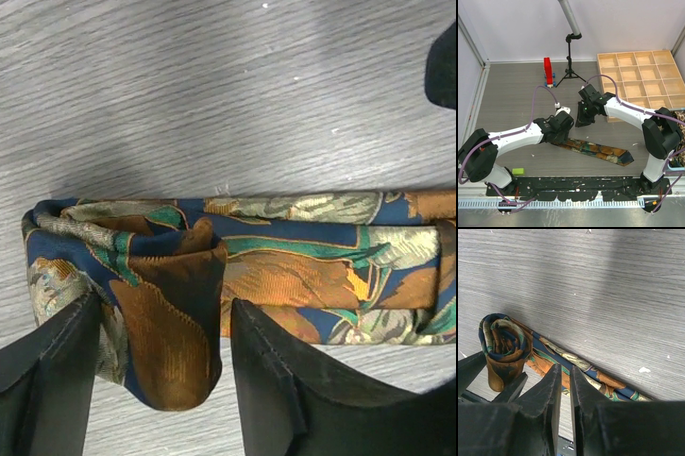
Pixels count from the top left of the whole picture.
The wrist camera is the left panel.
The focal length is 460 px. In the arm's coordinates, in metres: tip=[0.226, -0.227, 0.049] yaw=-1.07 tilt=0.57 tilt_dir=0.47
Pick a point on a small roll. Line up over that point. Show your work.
Small roll: at (146, 271)
Where the gripper would land: (163, 306)
Offset right in the picture ≈ -0.004 m
Offset up in the picture ≈ 0.022 m
Picture right, in the arm's axes = (cos(yaw), sin(yaw)) = (cos(-1.07), sin(-1.07)) = (0.480, -0.877)
Picture up, in the arm's axes = (-sin(yaw), cos(yaw)) = (0.877, 0.480)
Move = offset right * picture right + offset up * picture up = -0.004 * (0.480, -0.877) + 0.022 * (0.877, 0.480) = (0.017, 0.014) m
Goal = tip + move = (0.226, -0.227) + (0.017, 0.014) = (0.243, -0.213) m
Distance to move = sqrt(0.017^2 + 0.014^2) = 0.022 m
Lined up before moving (within 0.02 m)? 0.022 >= 0.02, so no
